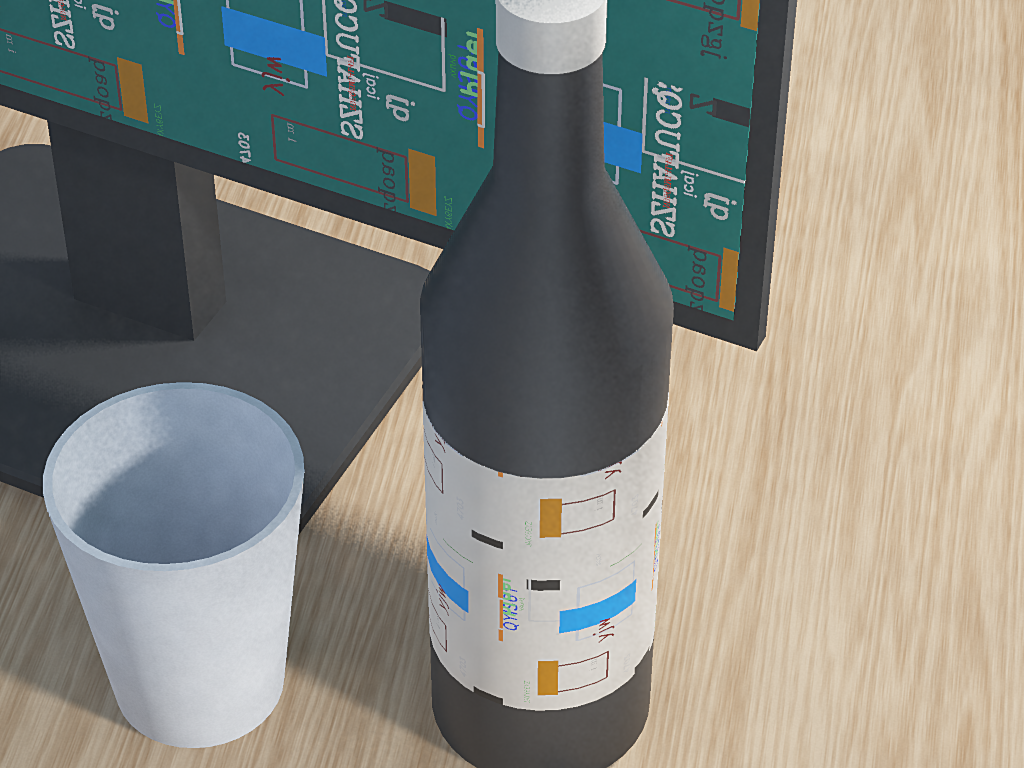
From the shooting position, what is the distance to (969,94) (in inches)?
46.16

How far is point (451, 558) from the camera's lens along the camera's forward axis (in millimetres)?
846

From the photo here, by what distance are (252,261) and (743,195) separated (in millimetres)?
287

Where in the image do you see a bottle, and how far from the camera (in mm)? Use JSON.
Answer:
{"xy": [545, 424], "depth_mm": 784}

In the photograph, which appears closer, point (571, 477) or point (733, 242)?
point (571, 477)

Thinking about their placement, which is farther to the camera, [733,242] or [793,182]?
[793,182]

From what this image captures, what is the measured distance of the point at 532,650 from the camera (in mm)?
856

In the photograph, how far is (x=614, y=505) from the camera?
81.7cm

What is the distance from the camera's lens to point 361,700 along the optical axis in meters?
0.931

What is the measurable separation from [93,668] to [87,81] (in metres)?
0.209

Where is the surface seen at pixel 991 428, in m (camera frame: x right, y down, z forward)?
(0.184, 0.017, 1.026)

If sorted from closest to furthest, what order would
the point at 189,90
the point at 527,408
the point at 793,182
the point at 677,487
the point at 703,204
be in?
the point at 527,408 → the point at 703,204 → the point at 189,90 → the point at 677,487 → the point at 793,182

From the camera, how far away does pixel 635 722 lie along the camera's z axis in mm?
909

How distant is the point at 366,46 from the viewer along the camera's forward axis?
2.906 ft

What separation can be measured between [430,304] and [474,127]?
0.114 metres

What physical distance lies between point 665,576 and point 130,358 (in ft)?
0.749

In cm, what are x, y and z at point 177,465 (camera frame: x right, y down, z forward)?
(-11.4, 2.8, 91.0)

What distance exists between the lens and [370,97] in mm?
900
